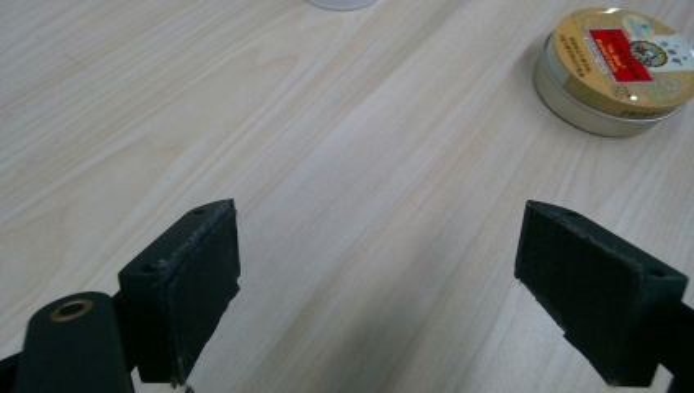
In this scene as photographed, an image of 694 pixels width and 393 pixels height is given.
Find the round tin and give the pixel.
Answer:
(614, 74)

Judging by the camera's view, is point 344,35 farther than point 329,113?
Yes

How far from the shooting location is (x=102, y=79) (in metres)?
0.187

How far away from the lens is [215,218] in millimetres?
83

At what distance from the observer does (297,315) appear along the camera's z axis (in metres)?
0.137

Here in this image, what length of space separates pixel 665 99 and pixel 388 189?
5.23 inches

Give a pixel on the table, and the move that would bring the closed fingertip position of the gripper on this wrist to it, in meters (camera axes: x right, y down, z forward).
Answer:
[328, 164], offset (-0.019, -0.023, 0.054)

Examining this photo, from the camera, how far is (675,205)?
164 millimetres

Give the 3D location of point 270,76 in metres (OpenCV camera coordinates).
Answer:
(-0.041, -0.065, 0.192)

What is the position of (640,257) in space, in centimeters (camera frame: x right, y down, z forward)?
(5.5, 1.1, 6.6)

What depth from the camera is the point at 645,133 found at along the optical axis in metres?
0.182

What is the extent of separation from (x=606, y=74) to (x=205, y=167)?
194mm

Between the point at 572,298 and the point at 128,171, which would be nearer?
the point at 572,298

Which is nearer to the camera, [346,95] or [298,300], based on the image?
[298,300]

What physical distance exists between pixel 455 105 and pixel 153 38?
175 millimetres

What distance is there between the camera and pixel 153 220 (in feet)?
0.500

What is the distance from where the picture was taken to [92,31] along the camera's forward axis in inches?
8.01

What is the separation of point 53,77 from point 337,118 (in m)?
0.153

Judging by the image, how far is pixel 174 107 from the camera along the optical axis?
0.180 meters
